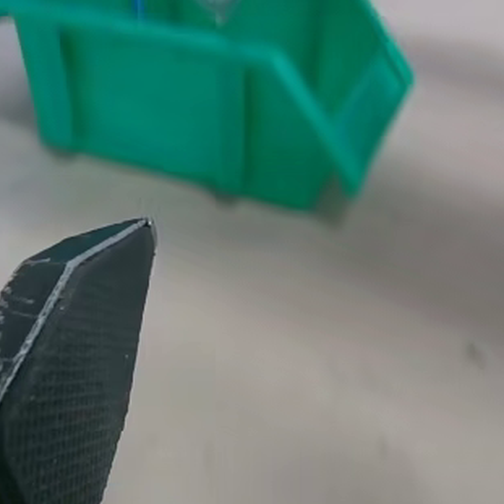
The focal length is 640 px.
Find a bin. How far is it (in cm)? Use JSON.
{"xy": [271, 101], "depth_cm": 25.5}
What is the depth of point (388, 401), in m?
0.200
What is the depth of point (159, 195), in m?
0.290
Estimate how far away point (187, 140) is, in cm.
28.6
